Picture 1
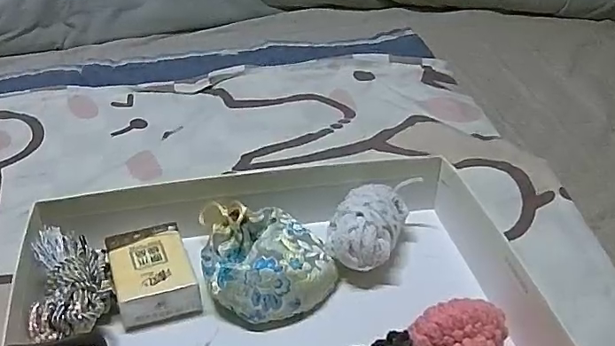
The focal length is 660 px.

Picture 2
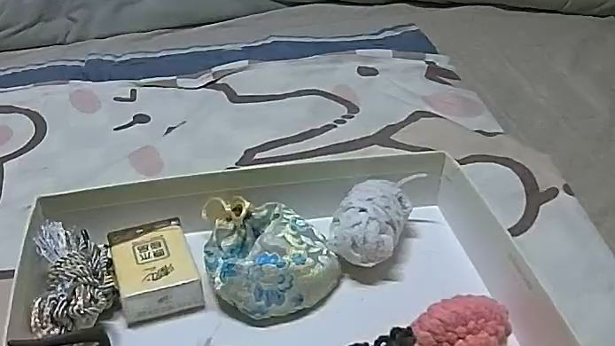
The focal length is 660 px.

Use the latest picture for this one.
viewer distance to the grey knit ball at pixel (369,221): 443 mm.
